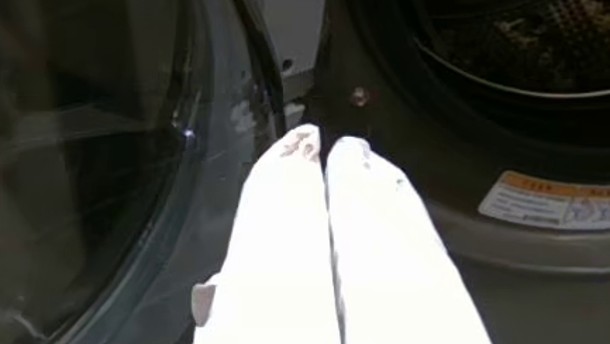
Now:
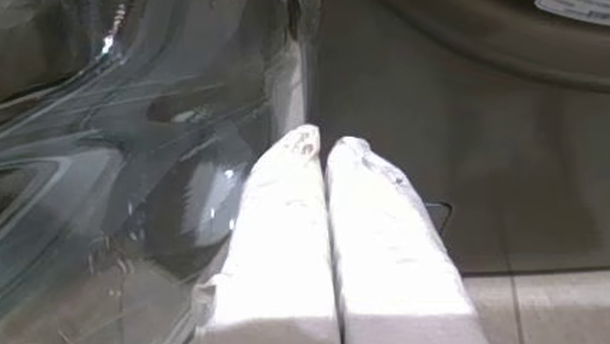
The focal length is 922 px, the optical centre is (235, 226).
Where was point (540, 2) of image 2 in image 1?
[482, 208]
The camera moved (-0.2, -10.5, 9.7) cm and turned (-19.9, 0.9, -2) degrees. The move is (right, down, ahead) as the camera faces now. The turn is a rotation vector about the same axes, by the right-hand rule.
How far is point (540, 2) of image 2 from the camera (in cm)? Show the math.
Match in image 1: (482, 208)
Lens distortion: small
With the camera's turn undone = (482, 208) rotated by (19.9, -0.9, 2) degrees = (489, -118)
Shift in y = -118 - 2 = -120 px
Pixels from centre = -118 - 226 = -344 px
Depth = (focal length * move down - pixels from centre * move ahead) / shift = (922 * (-10.5) - (-344) * 9.7) / (-120) = (-9681 - (-3336.8)) / (-120) = -6344.2 / (-120) = 52.9 cm
